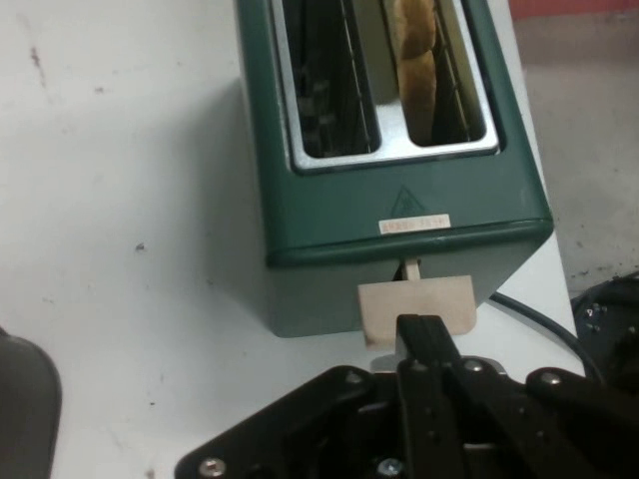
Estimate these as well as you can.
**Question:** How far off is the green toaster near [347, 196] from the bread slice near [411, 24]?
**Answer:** 78 millimeters

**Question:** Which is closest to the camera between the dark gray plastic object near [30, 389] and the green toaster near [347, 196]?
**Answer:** The green toaster

